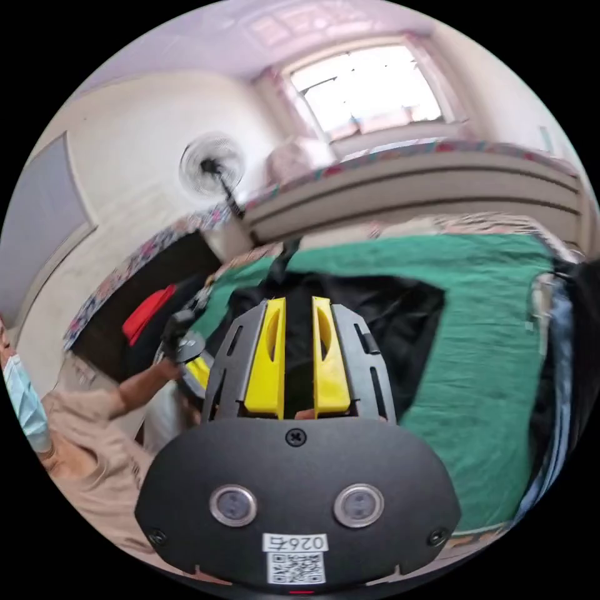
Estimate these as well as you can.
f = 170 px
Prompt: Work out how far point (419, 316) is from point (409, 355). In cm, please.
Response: 13 centimeters

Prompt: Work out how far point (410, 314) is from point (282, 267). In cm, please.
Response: 75 centimeters

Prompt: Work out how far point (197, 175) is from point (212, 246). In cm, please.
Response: 87 centimeters

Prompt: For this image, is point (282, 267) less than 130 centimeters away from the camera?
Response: Yes

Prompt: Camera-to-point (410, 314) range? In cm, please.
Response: 44 centimeters

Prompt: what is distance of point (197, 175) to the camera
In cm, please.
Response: 137 centimeters

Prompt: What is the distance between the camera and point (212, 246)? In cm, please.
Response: 196 centimeters

